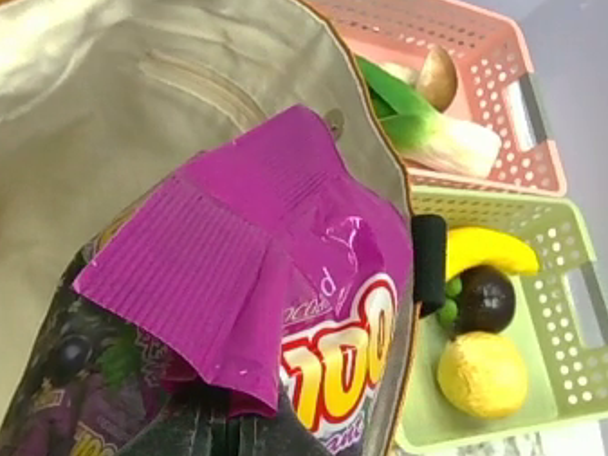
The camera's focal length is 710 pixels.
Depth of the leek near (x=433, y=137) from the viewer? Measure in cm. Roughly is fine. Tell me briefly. The estimated depth of the leek near (x=433, y=137) from the camera is 67 cm.
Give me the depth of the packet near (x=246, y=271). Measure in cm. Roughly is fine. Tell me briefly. From where the picture was taken, the packet near (x=246, y=271) is about 12 cm away.
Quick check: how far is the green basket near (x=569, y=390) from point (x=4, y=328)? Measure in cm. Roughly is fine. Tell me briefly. Taking depth into account, the green basket near (x=569, y=390) and point (x=4, y=328) are 52 cm apart.
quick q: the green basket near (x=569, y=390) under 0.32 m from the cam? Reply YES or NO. NO
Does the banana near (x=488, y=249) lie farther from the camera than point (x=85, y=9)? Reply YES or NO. YES
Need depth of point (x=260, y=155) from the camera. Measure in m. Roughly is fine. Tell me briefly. Point (x=260, y=155) appears at a camera distance of 0.18 m.
